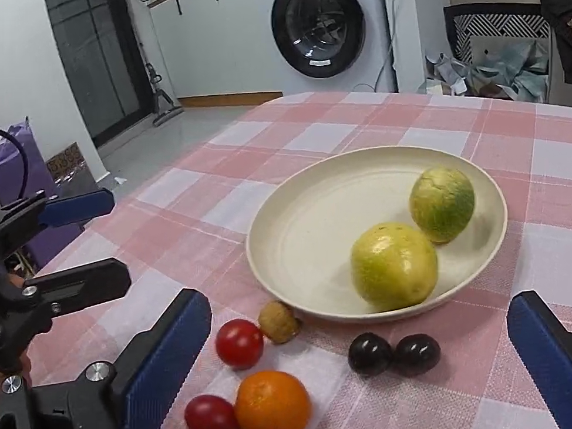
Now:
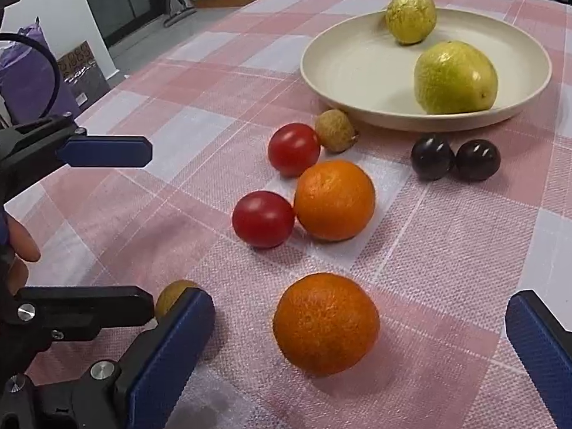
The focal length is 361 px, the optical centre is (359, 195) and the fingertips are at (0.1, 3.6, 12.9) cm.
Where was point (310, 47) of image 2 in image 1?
[257, 217]
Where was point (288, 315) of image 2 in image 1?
out of view
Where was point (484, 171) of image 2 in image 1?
[422, 366]
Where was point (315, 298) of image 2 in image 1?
out of view
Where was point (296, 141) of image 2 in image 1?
[239, 340]
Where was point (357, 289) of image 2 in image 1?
out of view
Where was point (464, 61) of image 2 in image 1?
[393, 257]
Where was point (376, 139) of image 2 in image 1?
[321, 326]
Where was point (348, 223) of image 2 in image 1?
out of view
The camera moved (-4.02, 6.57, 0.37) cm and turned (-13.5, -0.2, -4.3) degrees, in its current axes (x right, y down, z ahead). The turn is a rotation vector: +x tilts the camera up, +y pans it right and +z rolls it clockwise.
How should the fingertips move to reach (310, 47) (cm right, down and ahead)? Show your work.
Same point in image 1: (257, 217)
Lens distortion: too large to triangulate
Depth: about 29.0 cm
Right of the camera: about -4.2 cm
Down from the camera: about -12.6 cm
Offset = (right, down, depth) - fingertips = (-4.2, -12.6, 29.0) - (0.1, 3.6, 12.9) = (-4.3, -16.2, 16.1) cm
Would closing now pinch that exact spot? no
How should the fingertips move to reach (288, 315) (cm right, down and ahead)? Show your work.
Same point in image 1: out of view, so can't triangulate
Depth: about 12.7 cm
Right of the camera: about -2.6 cm
Down from the camera: about 4.5 cm
Offset = (right, down, depth) - fingertips = (-2.6, 4.5, 12.7) - (0.1, 3.6, 12.9) = (-2.7, 0.9, -0.2) cm
Would closing now pinch that exact spot? maybe
